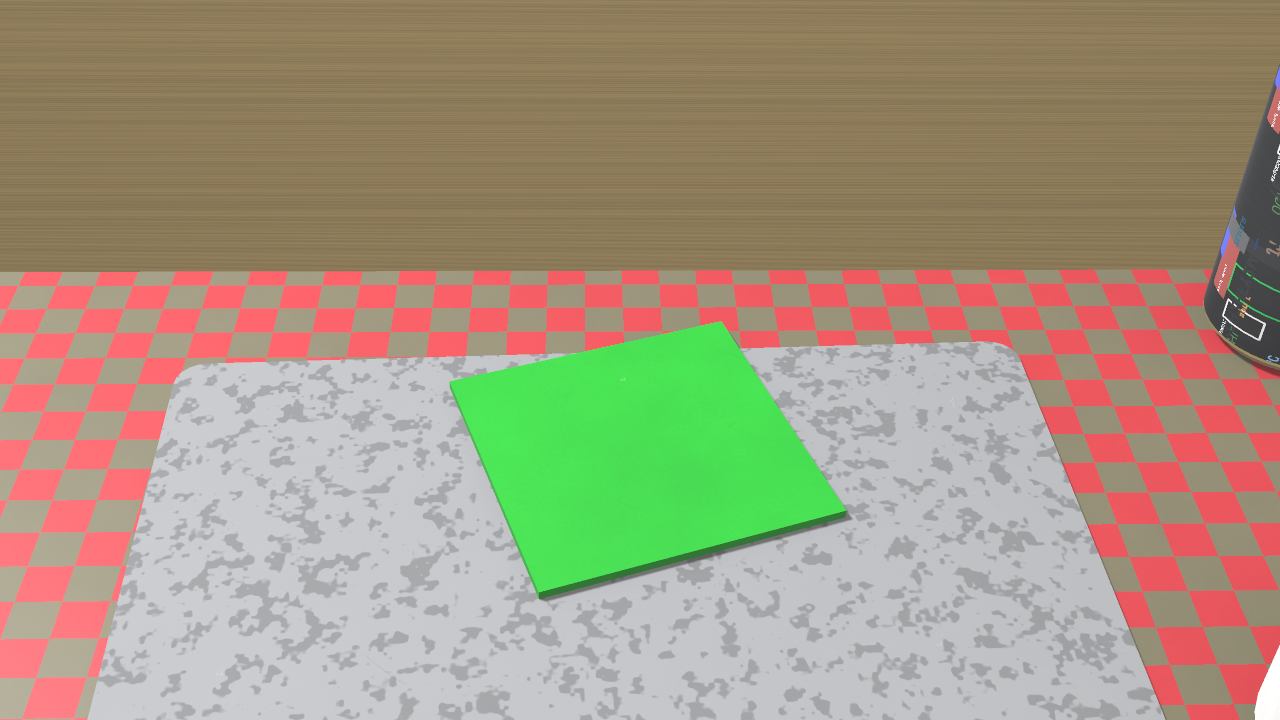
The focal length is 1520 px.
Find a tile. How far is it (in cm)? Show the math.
Pixel: (639, 457)
Opposite edges: (493, 490), (781, 413)
Apparent size = sqrt((781 - 493)^2 + (490 - 413)^2) = 298 px
True size ≈ 8.9 cm
Distance from the camera = focal length * true size / apparent size = 1520 * 8.9 / 298 = 45.4 cm
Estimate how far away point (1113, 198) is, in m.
0.930
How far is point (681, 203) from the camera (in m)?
0.923
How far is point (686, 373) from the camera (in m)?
0.462
